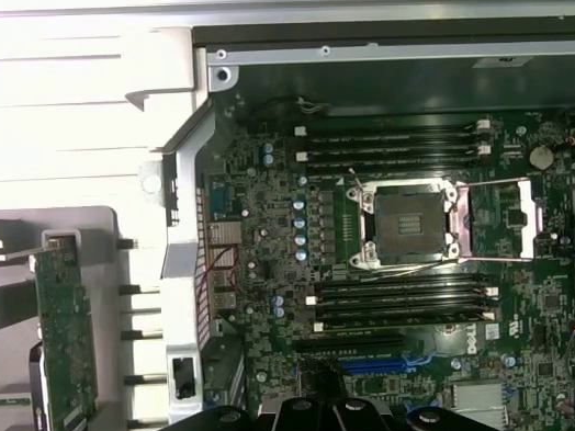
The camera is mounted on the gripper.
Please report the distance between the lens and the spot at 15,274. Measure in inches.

14.5 in

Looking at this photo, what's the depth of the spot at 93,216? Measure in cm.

37.2 cm

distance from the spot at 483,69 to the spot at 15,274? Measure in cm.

38.9 cm

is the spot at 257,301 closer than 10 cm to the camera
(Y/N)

N

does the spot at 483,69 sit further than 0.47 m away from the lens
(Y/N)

N

